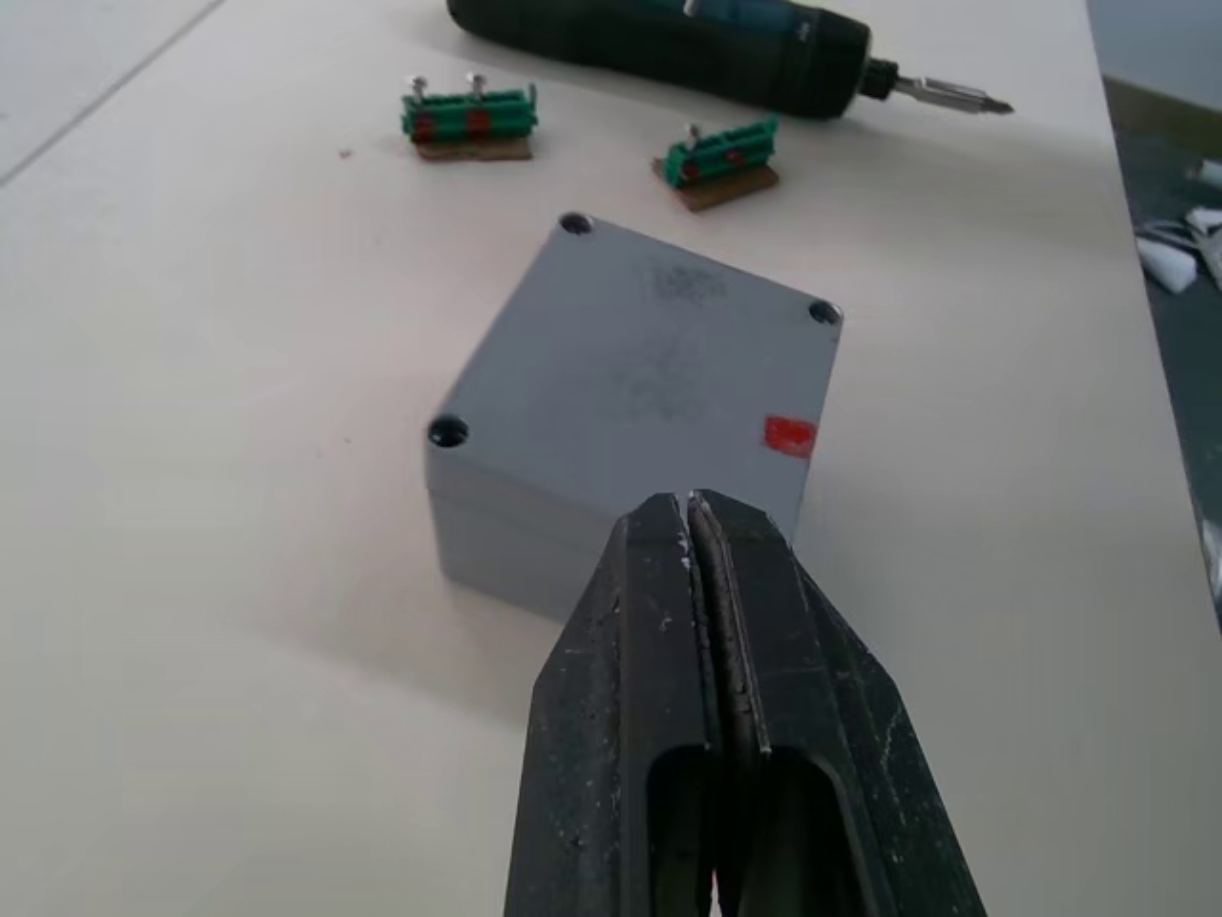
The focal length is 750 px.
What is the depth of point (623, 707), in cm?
6.0
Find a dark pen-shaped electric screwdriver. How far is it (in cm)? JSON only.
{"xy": [659, 39], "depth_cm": 26.7}
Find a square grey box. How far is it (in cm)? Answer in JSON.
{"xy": [501, 541], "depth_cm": 14.2}
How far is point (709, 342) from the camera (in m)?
0.148
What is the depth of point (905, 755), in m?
0.060
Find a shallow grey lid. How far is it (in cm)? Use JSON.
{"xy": [659, 362], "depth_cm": 14.3}
